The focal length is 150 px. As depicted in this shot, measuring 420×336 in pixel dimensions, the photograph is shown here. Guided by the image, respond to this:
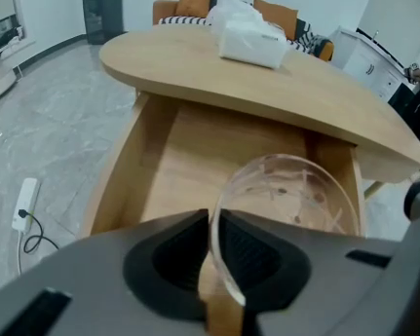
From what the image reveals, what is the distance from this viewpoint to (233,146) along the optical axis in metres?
0.236

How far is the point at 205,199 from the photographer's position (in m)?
0.206

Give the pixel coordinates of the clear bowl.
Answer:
[292,191]

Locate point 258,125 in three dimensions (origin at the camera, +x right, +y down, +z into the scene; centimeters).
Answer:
(9.0, -7.7, 25.6)

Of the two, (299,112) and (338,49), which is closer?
(299,112)

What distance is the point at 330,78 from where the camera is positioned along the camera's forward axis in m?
0.259

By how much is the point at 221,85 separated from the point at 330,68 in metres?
0.520

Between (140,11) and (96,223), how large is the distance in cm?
249.7

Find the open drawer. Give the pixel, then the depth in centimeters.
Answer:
[185,147], 22.7 centimeters

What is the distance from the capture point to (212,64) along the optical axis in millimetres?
166

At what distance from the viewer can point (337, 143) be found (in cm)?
21.0

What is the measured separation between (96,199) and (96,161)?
0.547 meters

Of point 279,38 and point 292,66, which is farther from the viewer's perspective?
point 292,66

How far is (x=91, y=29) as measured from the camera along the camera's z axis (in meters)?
1.107

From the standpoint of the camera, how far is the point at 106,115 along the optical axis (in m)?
0.676

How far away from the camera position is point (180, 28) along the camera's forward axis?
11.48 inches

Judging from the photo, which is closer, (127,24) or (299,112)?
(299,112)

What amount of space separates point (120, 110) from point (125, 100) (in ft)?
0.348

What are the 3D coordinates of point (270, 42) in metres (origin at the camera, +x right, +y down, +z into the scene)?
(0.089, -0.178, 0.156)
